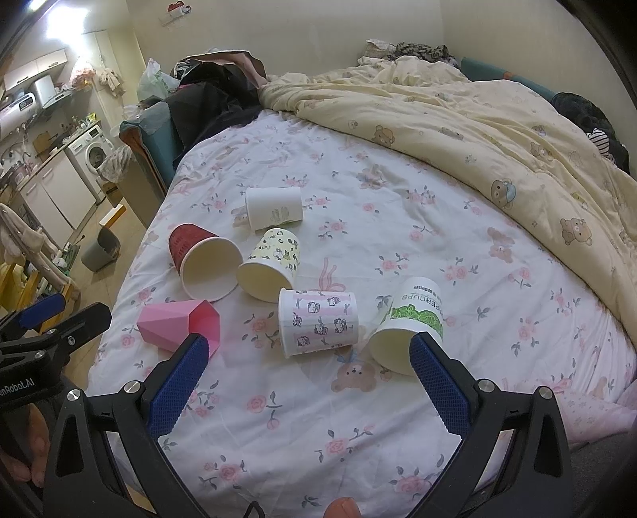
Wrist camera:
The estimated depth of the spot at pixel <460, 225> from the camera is 319 mm.
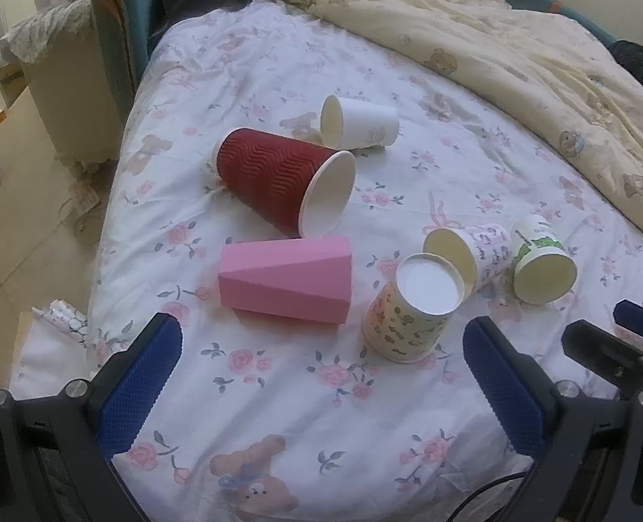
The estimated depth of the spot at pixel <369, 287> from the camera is 300 mm.
